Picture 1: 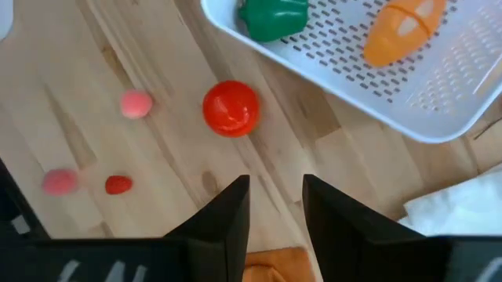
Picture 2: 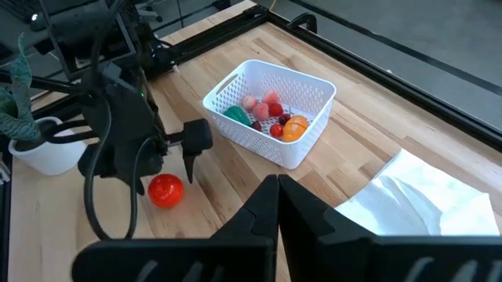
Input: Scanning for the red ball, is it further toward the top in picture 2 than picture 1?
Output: no
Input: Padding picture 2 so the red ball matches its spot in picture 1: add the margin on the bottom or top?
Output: bottom
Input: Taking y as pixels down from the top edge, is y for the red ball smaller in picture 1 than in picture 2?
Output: yes
